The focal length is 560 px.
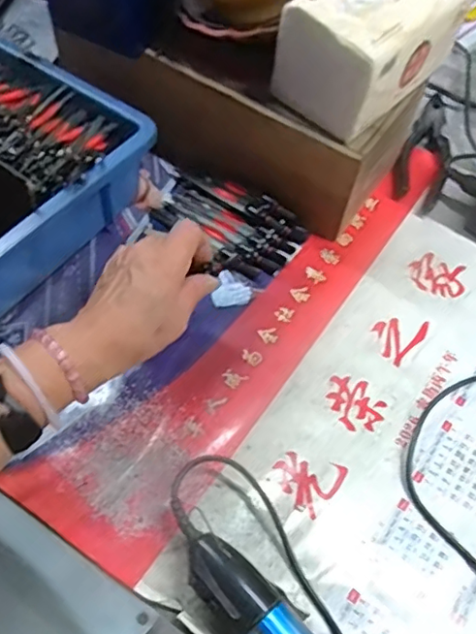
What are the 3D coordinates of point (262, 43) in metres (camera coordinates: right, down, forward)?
(0.018, -0.217, 0.494)

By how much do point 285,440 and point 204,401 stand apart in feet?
0.24

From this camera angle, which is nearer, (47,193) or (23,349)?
(23,349)

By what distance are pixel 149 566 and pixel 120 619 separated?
4.1 cm

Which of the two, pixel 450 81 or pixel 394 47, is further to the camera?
pixel 450 81

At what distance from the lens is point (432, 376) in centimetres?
48.6

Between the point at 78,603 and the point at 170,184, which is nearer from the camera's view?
the point at 78,603

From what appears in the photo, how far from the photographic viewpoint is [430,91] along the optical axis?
2.246 ft

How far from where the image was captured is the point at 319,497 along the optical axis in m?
0.42

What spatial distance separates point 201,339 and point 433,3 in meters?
0.31

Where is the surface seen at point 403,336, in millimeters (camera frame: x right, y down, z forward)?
(146, 20, 505)

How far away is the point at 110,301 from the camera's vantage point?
38.0 centimetres

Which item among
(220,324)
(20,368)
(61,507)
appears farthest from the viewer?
(220,324)

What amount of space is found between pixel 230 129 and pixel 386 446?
1.043 ft

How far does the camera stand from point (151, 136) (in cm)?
51.6

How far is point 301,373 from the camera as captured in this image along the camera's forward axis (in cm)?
47.5

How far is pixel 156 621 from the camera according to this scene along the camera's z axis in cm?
34.8

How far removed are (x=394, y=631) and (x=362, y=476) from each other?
113 mm

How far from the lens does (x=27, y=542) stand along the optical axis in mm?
368

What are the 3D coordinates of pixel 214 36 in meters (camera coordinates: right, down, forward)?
(-0.020, -0.227, 0.503)

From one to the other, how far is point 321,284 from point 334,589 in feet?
0.89

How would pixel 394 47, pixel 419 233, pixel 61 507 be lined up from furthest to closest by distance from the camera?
1. pixel 419 233
2. pixel 394 47
3. pixel 61 507

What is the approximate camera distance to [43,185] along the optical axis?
1.534 ft
